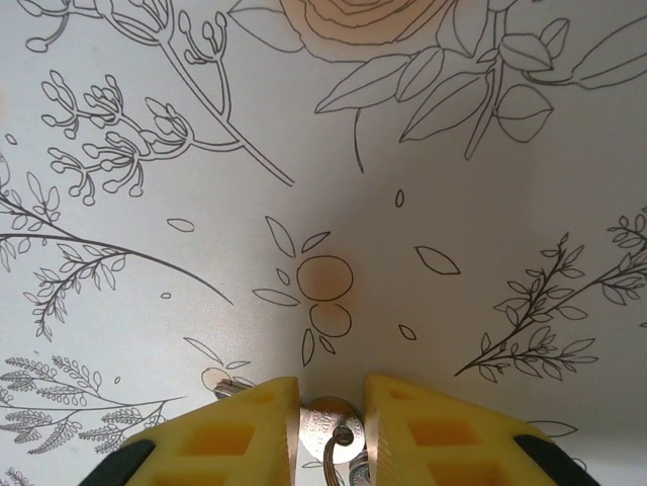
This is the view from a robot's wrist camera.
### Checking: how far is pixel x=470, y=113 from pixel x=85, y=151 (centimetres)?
Around 8.5 cm.

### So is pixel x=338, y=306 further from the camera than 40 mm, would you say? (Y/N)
Y.

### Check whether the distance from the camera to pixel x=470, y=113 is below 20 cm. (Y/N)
Y.

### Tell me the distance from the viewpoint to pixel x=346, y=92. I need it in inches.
Around 2.9 in.

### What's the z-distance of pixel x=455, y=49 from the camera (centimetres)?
Around 6.9 cm.

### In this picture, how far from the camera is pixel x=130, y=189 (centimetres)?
Around 9.2 cm.

